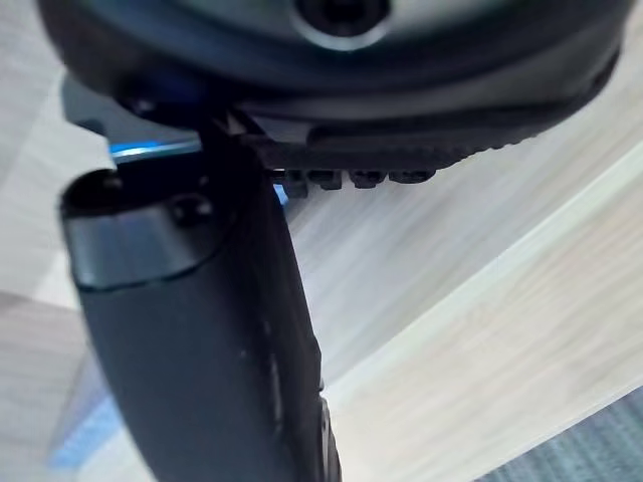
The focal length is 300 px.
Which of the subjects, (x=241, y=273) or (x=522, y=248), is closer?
(x=241, y=273)

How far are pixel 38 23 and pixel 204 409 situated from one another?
343 mm

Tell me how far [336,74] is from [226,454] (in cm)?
7.4

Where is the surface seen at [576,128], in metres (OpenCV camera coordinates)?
(0.087, -0.041, 0.105)

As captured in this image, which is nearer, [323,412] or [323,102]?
[323,102]

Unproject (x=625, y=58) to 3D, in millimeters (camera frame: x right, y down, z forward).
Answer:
(99, -62, 97)

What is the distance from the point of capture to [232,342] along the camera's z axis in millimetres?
55

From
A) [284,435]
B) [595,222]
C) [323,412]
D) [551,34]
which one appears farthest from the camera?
[595,222]

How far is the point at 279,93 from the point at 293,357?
0.055 metres

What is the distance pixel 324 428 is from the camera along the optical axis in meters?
0.082

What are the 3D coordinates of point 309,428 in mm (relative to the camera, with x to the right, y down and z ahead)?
(-4, 44, 73)

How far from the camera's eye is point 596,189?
105mm

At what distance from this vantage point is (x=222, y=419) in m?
0.060

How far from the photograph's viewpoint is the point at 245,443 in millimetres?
61

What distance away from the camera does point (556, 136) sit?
0.108 m

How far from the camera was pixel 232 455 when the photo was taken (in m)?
0.062

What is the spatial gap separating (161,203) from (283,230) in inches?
1.24

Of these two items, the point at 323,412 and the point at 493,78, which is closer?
the point at 493,78

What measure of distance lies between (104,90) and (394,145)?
53 millimetres

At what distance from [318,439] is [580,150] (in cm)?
12.6

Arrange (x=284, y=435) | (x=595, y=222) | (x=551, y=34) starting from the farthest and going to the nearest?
(x=595, y=222), (x=284, y=435), (x=551, y=34)

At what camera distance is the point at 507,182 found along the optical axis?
0.117 meters

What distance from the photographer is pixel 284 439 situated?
64 mm
